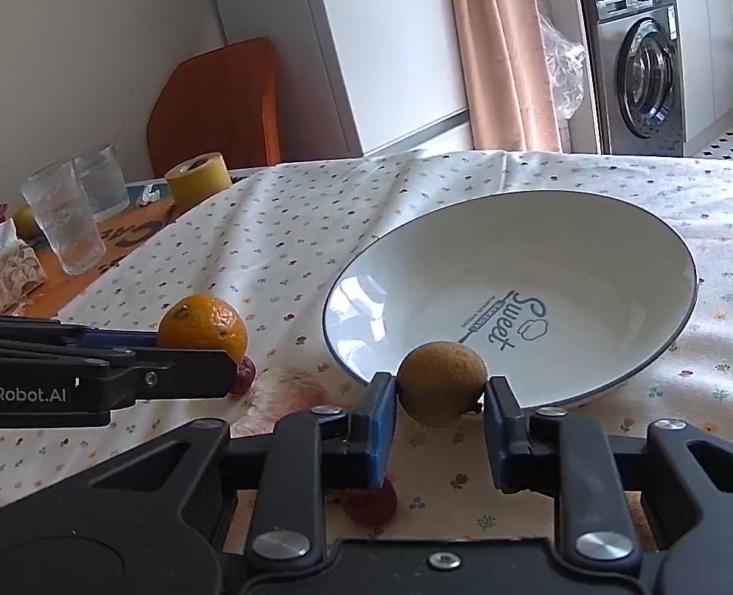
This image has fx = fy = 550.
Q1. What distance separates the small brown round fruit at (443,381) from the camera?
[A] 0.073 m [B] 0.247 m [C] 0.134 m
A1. [C] 0.134 m

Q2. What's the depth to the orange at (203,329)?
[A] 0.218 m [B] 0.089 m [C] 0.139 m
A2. [A] 0.218 m

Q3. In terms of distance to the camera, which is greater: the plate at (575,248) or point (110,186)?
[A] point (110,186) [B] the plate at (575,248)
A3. [A] point (110,186)

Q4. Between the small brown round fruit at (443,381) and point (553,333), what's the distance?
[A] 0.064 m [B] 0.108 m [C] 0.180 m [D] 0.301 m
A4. [C] 0.180 m

